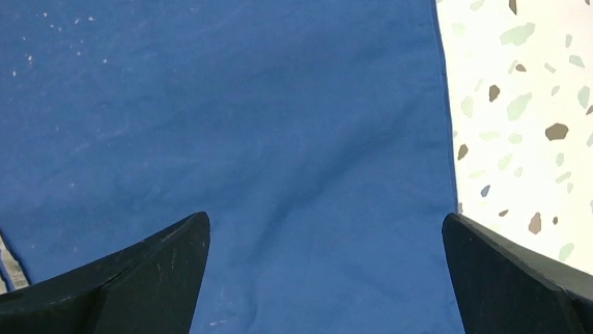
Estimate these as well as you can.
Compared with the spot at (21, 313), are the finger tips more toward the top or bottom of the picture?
top
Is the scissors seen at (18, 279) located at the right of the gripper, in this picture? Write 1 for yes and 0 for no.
0
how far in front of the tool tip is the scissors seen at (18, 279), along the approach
0.05 m
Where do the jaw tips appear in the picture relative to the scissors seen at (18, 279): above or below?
above
